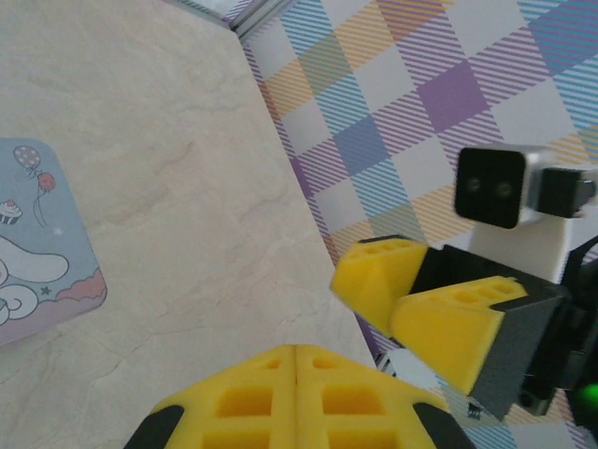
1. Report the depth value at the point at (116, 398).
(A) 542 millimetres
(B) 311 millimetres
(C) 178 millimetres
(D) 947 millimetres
B
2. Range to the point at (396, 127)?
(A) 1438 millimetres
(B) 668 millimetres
B
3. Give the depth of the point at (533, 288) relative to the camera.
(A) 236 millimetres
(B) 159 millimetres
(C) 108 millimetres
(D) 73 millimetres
B
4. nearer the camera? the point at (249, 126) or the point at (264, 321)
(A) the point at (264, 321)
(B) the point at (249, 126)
A
